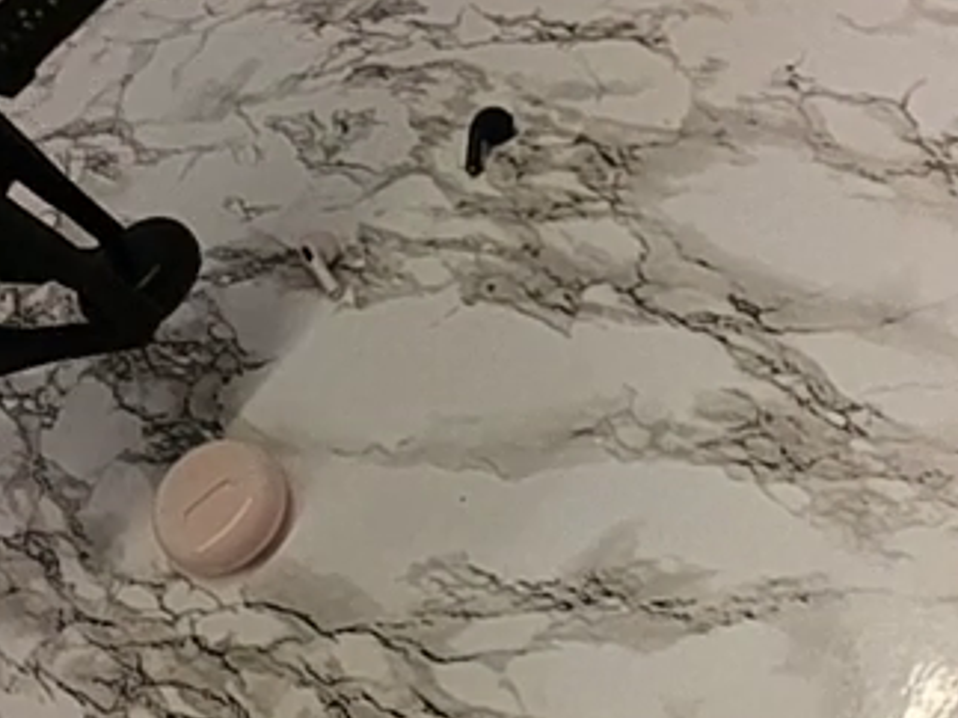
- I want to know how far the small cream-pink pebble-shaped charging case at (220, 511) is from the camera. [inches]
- Depth: 13.0 inches.
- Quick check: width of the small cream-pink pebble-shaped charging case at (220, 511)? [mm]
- 47 millimeters or so.
